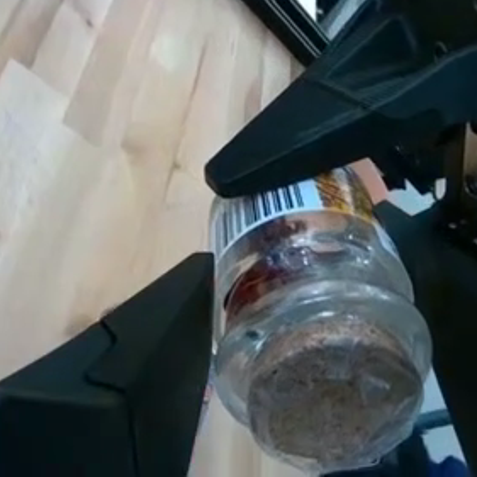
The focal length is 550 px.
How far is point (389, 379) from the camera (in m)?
0.080
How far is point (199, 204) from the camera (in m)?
0.403
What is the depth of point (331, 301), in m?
0.082
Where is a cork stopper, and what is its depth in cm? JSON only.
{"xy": [336, 374], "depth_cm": 8.0}
